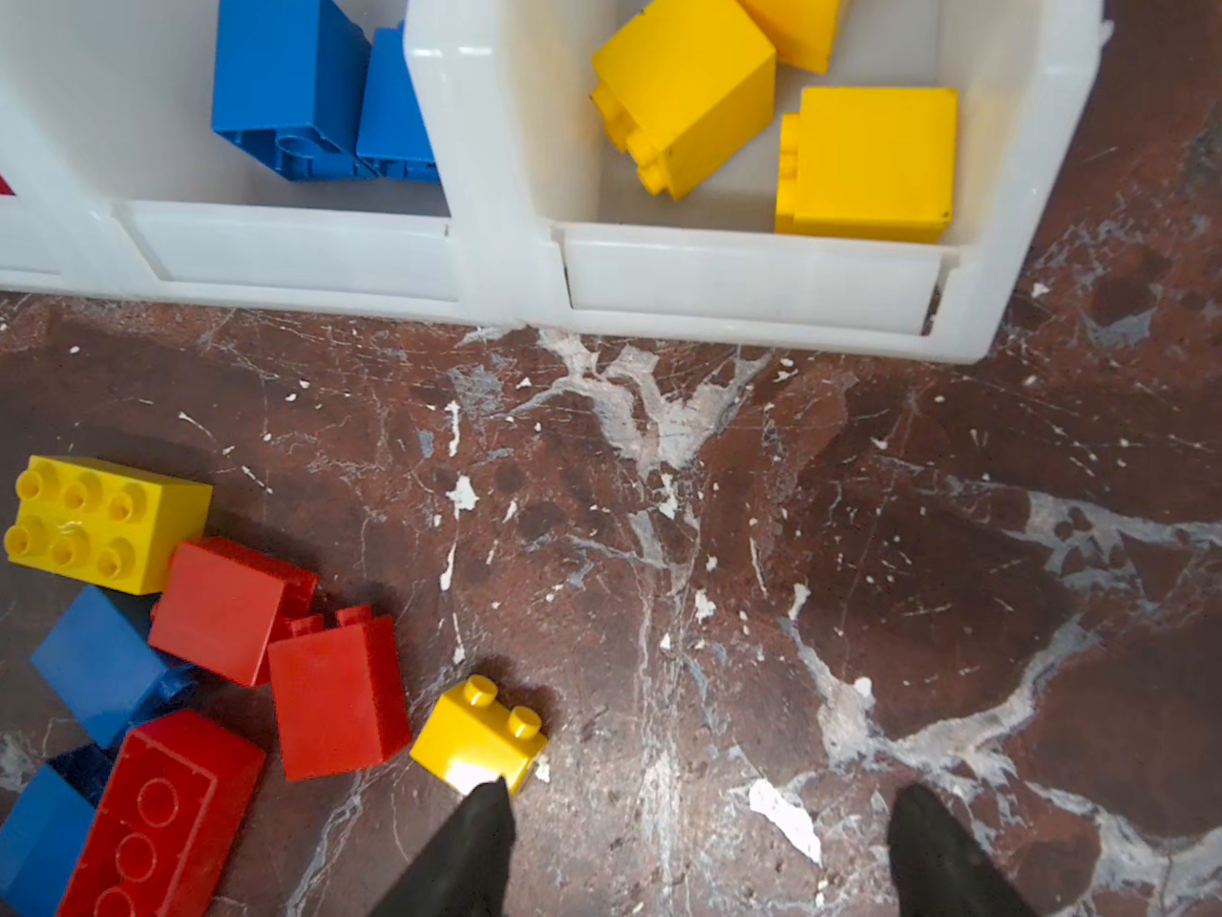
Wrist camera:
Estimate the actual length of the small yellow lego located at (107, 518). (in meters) ~0.051 meters
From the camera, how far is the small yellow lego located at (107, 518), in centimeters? ~19.4 centimeters
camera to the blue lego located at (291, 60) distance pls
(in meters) ~0.182 meters
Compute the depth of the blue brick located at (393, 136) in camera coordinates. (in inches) ~7.6 inches
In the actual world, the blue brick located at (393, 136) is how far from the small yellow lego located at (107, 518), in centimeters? ~13.8 centimeters
